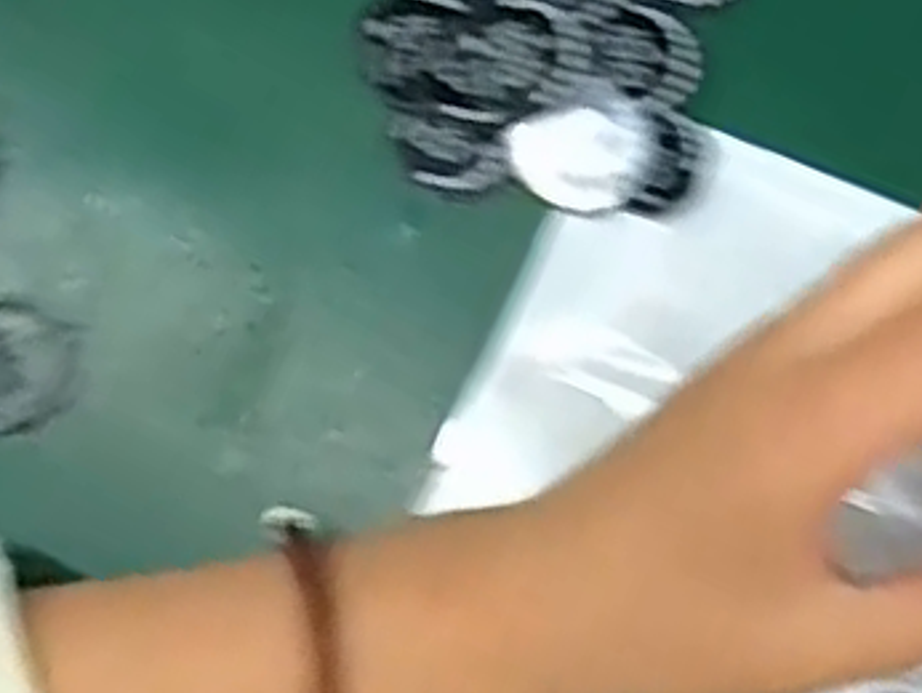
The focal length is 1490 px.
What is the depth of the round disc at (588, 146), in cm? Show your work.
Edge pixels: (504, 151), (655, 151)
Actual span ≈ 3.7 cm
Span in pixels = 655 - 504 = 151 px
Distance from the camera = focal length × actual span / span in pixels = 1490 × 3.7 / 151 = 36.5 cm
